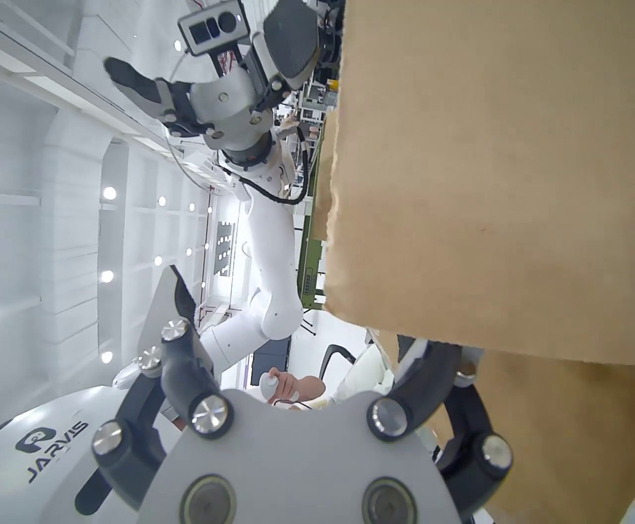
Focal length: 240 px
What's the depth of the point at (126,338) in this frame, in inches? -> I'd estimate 194.7 inches.
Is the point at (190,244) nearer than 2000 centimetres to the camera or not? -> Yes
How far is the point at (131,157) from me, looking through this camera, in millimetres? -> Roughly 4592 millimetres from the viewpoint.
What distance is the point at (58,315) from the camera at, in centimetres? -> Depth: 369.9 centimetres.
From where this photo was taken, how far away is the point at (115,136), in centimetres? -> Depth: 423.2 centimetres.
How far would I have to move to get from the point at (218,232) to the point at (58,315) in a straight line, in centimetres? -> I get 419.9 centimetres.
